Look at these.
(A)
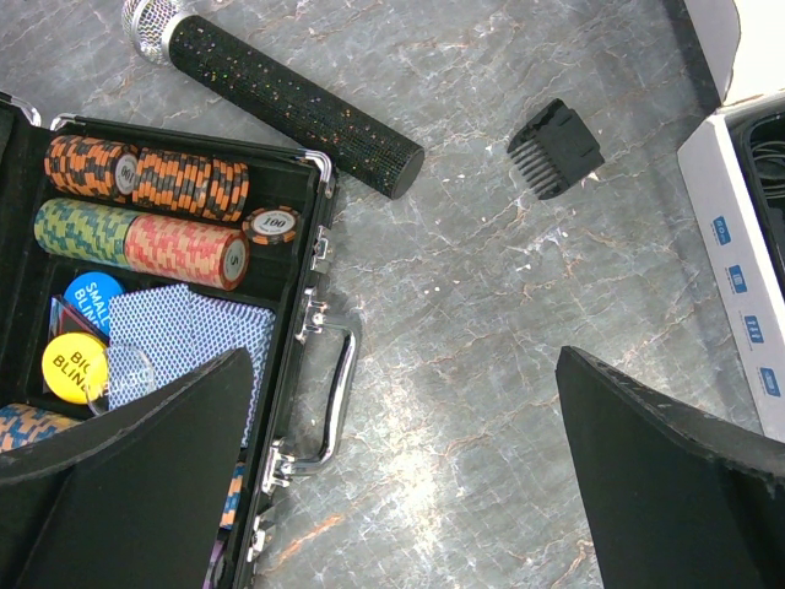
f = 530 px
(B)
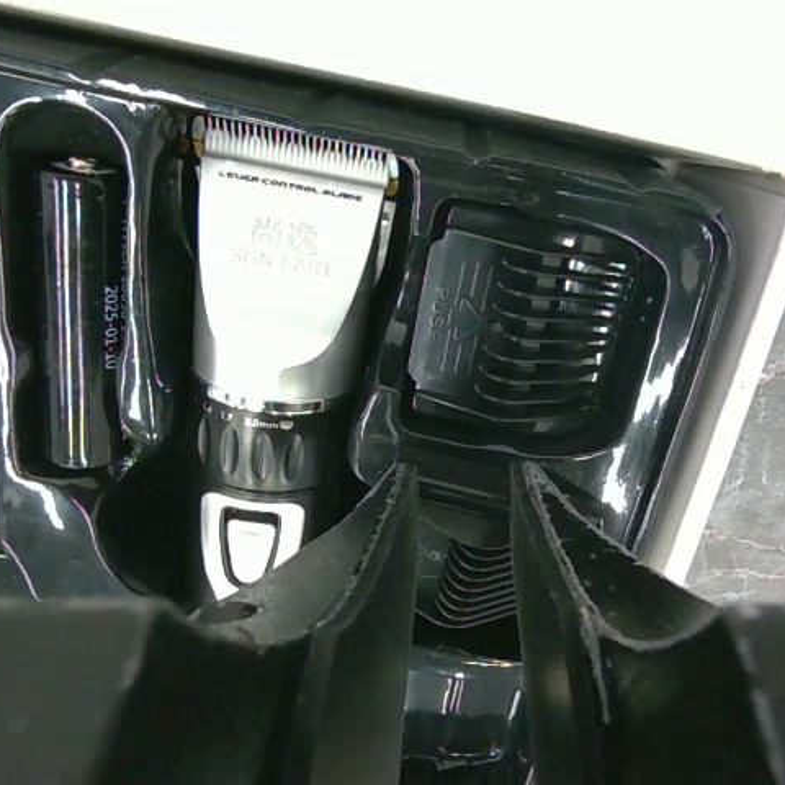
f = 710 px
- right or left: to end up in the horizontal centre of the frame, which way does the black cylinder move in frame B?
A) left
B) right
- B)
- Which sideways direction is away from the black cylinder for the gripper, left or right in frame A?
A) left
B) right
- B)
